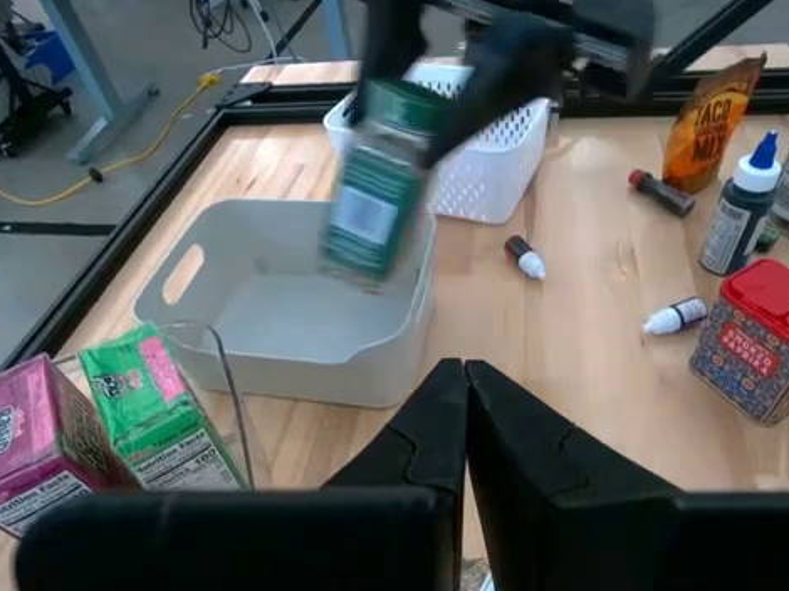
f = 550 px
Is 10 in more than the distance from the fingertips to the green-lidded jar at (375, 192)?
yep
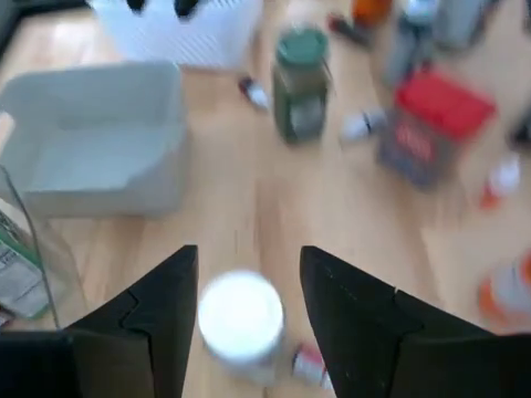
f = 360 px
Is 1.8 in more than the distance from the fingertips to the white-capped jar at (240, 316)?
nope
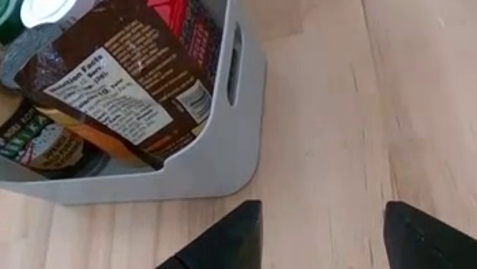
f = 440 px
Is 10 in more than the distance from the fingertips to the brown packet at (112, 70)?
yep
